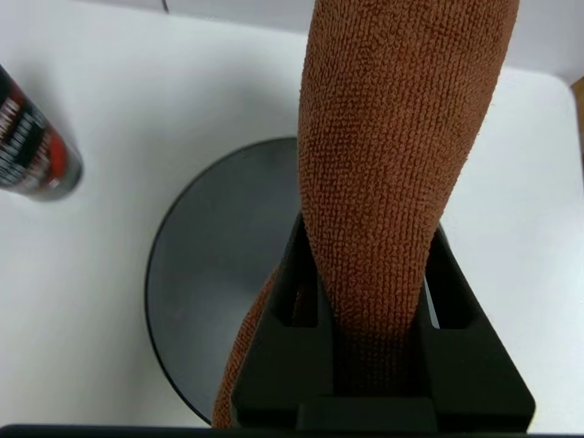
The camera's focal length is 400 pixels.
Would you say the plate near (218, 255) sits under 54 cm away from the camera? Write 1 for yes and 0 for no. 1
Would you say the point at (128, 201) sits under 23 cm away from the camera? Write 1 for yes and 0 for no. 0
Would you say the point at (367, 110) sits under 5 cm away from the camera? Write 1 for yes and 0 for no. 0
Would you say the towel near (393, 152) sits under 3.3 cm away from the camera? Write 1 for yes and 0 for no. 0
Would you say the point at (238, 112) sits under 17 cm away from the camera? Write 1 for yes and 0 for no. 0
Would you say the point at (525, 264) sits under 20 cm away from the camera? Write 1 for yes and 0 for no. 0
